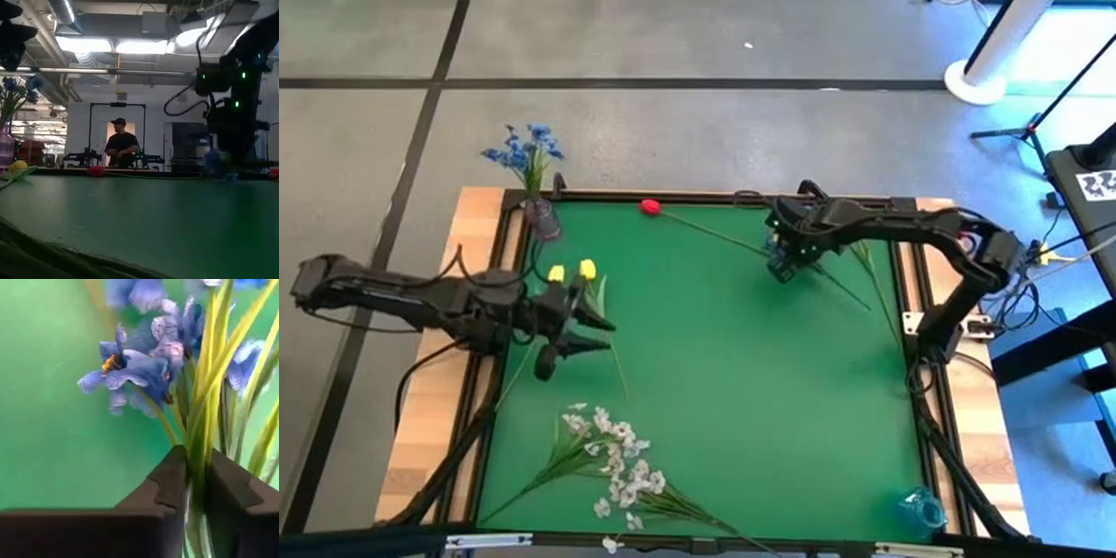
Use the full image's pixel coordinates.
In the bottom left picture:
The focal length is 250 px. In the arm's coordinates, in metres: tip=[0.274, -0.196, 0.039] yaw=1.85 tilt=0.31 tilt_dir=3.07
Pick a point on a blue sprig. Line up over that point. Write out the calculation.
Blue sprig: at (148, 359)
Spot straight below the gripper: (173, 440)
Gap right in the picture: about -0.018 m
Gap up in the picture: about 0.044 m
Picture right, in the arm's axes = (cos(yaw), sin(yaw)) = (cos(1.85), sin(1.85)) = (-0.276, 0.961)
Picture up, in the arm's axes = (-sin(yaw), cos(yaw)) = (-0.961, -0.276)
Move = gap right * picture right + gap up * picture up = -0.018 * (-0.276, 0.961) + 0.044 * (-0.961, -0.276) = (-0.037, -0.029) m
New position = tip + move = (0.274, -0.196) + (-0.037, -0.029) = (0.237, -0.225) m
Distance to move = sqrt((-0.037)^2 + (-0.029)^2) = 0.047 m
Lined up before the move (within 0.02 m)? 0.047 >= 0.02, so no
